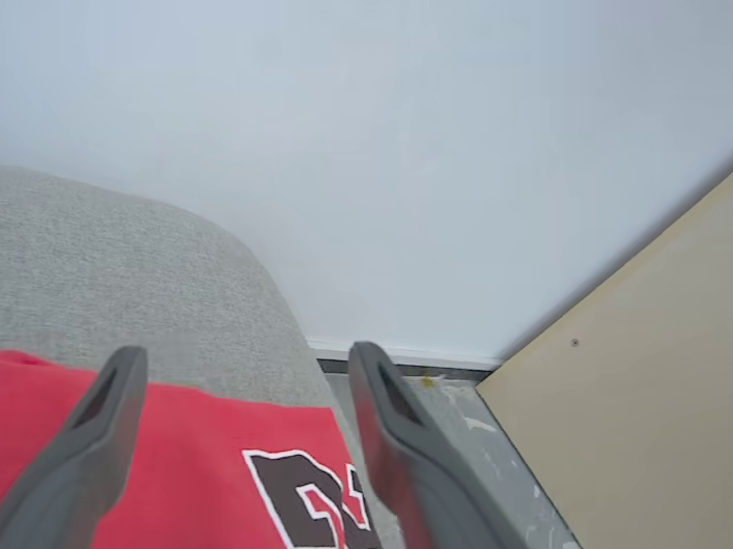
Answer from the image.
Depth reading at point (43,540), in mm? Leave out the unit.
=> 57
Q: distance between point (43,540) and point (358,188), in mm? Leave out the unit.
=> 527
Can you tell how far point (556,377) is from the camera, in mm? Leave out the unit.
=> 980
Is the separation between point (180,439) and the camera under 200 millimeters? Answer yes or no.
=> Yes
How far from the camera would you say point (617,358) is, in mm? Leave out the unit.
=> 915
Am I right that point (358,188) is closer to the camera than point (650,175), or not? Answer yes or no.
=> Yes
